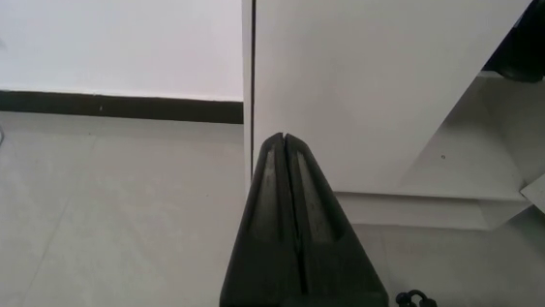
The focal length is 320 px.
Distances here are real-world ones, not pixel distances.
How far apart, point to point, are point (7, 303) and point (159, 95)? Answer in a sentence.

Between point (7, 303) and point (159, 95), the distance is 0.532 metres.

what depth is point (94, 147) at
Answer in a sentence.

Point (94, 147) sits 0.776 metres from the camera.

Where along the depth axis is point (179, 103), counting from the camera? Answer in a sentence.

Point (179, 103) sits 0.802 metres from the camera.

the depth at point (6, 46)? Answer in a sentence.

The depth at point (6, 46) is 0.683 metres.

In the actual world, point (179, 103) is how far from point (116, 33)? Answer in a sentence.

Measured in 3D, the distance from point (179, 103) to point (116, 33) is 0.213 metres.

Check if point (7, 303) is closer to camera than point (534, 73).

no

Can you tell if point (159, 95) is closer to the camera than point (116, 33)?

no

